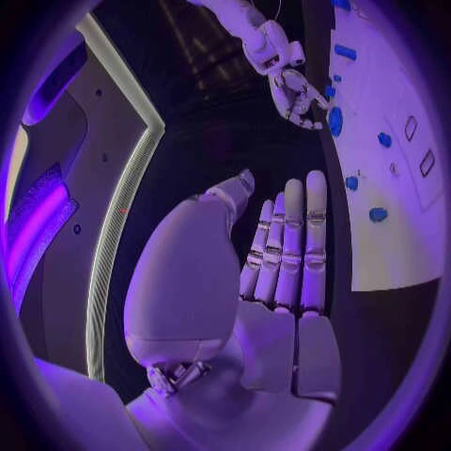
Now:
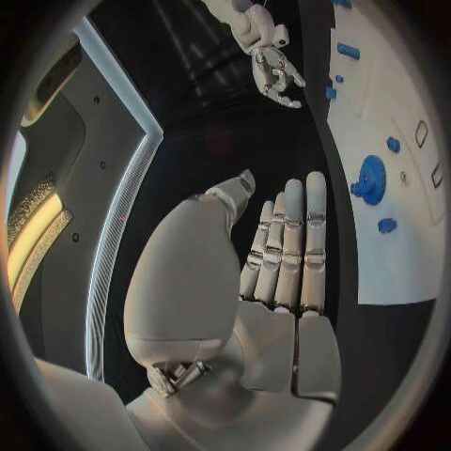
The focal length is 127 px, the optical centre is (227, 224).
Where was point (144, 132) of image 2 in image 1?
[145, 125]
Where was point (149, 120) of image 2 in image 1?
[151, 113]
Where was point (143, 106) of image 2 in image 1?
[144, 99]
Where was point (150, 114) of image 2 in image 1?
[152, 107]
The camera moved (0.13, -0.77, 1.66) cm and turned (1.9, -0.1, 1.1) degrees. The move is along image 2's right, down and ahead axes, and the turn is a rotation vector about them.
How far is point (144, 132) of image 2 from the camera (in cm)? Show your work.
Same point in image 1: (145, 125)
Lens distortion: too large to triangulate
Depth by eye ≈ 144.3 cm
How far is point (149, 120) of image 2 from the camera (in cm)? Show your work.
Same point in image 1: (151, 113)
Lens distortion: too large to triangulate
Depth by eye ≈ 147.2 cm
